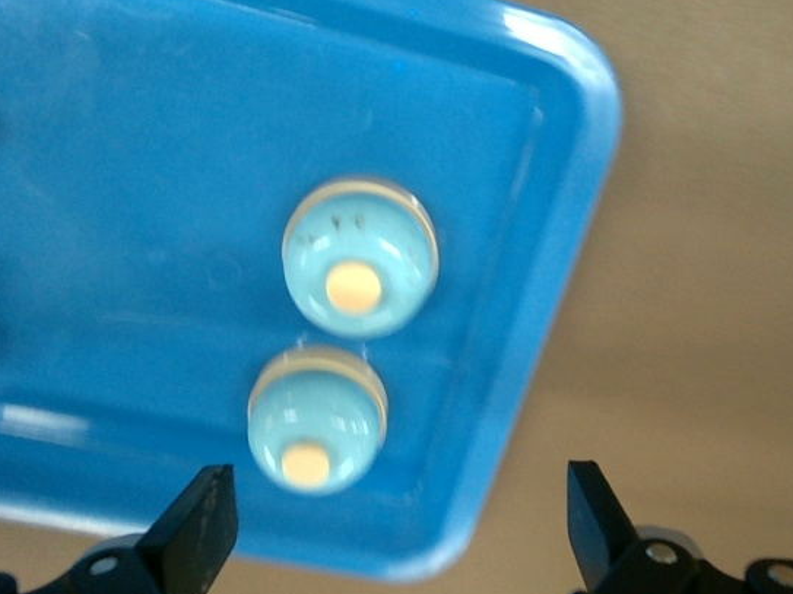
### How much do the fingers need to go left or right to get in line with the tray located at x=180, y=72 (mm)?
left: 88 millimetres

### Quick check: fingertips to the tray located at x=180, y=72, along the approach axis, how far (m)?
about 0.070 metres

